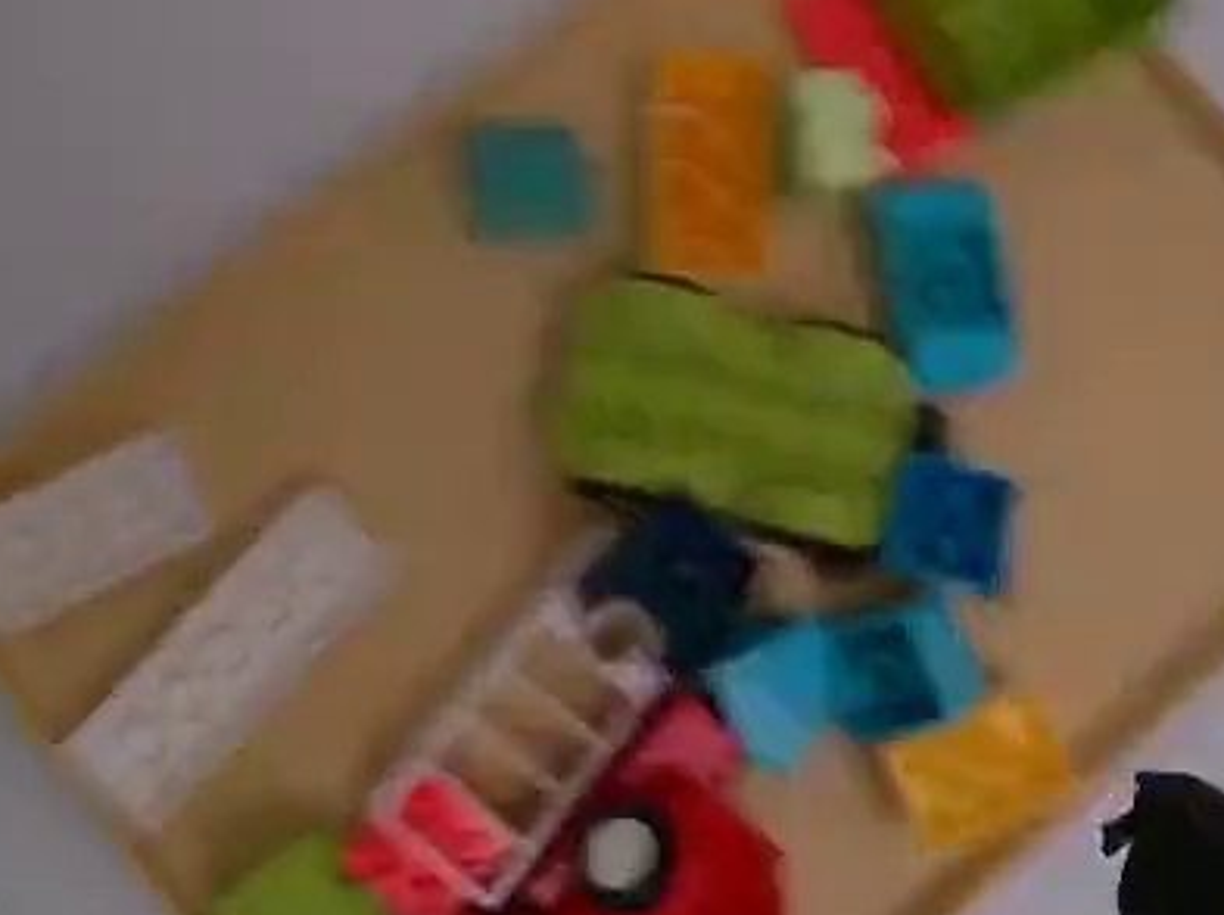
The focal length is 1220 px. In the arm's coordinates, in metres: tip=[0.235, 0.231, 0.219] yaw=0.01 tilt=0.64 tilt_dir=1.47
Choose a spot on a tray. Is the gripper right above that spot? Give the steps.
Tray: pixel (1209, 362)
Going straight down, the gripper lands at: (475, 694)
Offset right in the picture ≈ 0.227 m
Offset up in the picture ≈ 0.096 m
Picture right, in the arm's axes = (cos(yaw), sin(yaw)) = (cos(0.01), sin(0.01)) = (1.000, 0.010)
Picture up, in the arm's axes = (-sin(yaw), cos(yaw)) = (-0.010, 1.000)
Move = offset right × picture right + offset up × picture up = 0.227 × (1.000, 0.010) + 0.096 × (-0.010, 1.000) = (0.226, 0.098) m
New position = tip + move = (0.235, 0.231) + (0.226, 0.098) = (0.461, 0.329) m
Distance to move = √(0.226² + 0.098²) = 0.246 m
Lined up (within 0.02 m)? 0.246 ≥ 0.02, so no
